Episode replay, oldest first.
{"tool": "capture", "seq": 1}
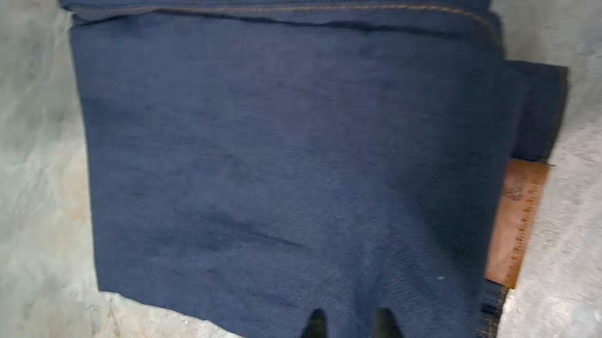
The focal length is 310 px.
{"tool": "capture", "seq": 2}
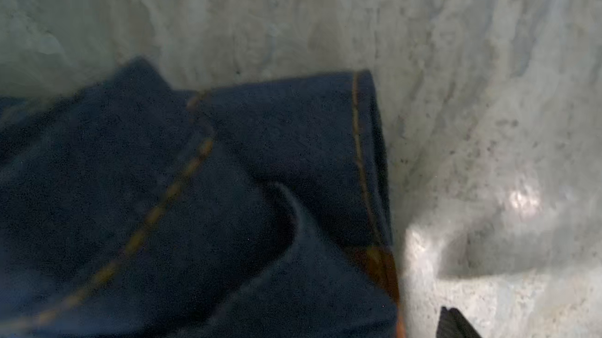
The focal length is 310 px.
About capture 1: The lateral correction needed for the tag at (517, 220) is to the right.
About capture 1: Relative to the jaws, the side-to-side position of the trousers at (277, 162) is 3.9 centimeters left.
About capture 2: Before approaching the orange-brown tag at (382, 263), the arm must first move 1.2 centimeters right and 1.6 centimeters up.
